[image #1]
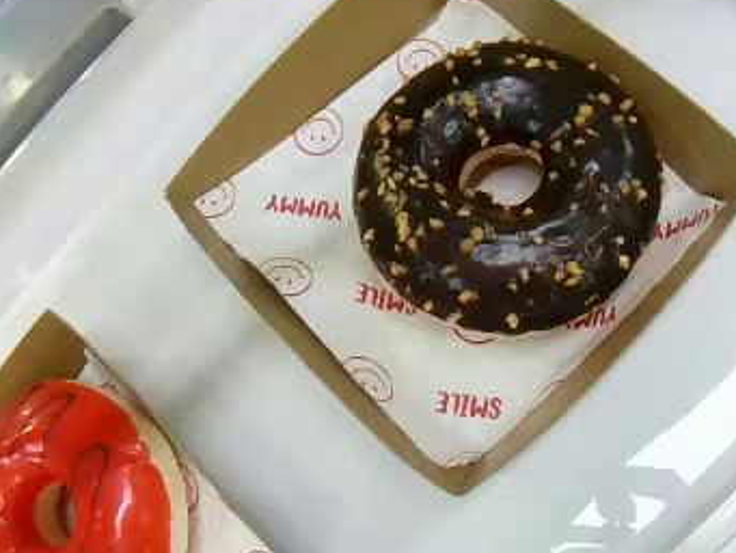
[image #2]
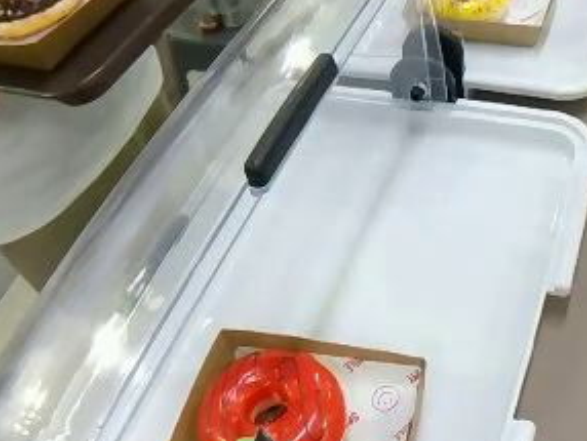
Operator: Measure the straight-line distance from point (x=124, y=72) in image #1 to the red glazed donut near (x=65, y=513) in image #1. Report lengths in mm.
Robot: Roughly 177 mm.
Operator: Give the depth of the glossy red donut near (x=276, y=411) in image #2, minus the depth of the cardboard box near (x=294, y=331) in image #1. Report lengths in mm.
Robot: 191 mm.
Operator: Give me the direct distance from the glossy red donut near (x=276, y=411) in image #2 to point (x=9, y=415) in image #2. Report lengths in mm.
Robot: Roughly 171 mm.
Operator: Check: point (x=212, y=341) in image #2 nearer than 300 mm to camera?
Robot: No.
